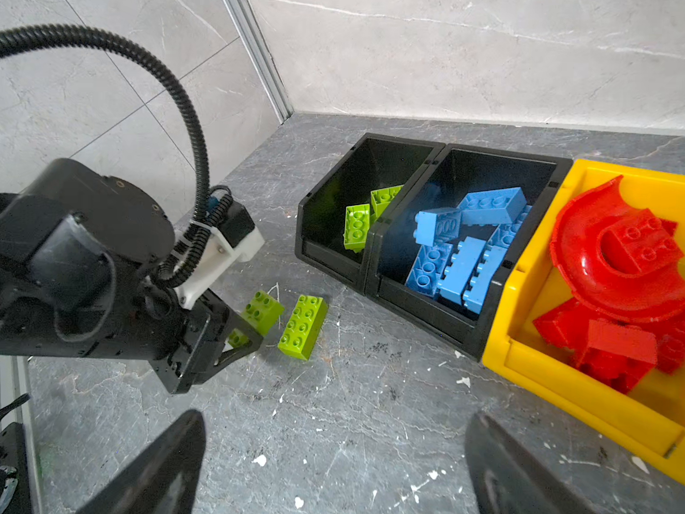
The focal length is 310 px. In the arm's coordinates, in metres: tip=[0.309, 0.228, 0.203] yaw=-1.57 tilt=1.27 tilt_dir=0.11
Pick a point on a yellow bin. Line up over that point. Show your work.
Yellow bin: pixel (581, 392)
Where the gripper would land: (417, 508)
Offset right in the image ≈ 0.121 m
Offset up in the image ≈ 0.047 m
Image right, in the arm's axes = (cos(yaw), sin(yaw)) = (cos(-1.57), sin(-1.57)) = (0.001, -1.000)
Image up, in the arm's axes = (-sin(yaw), cos(yaw)) = (1.000, 0.001)
Move = offset right * image right + offset up * image up = 0.121 * (0.001, -1.000) + 0.047 * (1.000, 0.001) = (0.047, -0.121) m
New position = tip + move = (0.309, 0.228) + (0.047, -0.121) = (0.356, 0.107) m
Distance to move = sqrt(0.047^2 + (-0.121)^2) = 0.130 m
Already lined up (within 0.02 m)? 0.130 >= 0.02, so no
